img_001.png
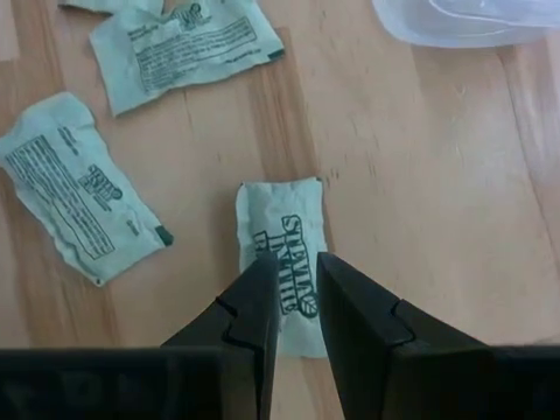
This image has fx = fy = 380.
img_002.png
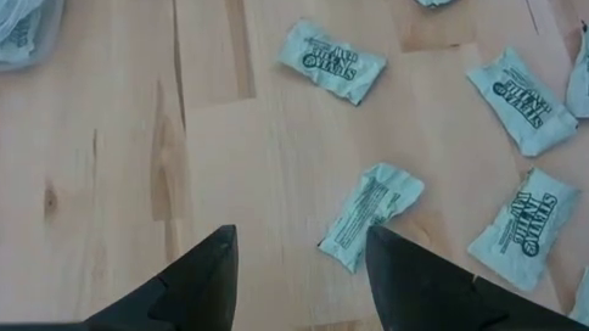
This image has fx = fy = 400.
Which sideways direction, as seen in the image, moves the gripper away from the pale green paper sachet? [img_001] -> right
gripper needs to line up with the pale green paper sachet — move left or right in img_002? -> right
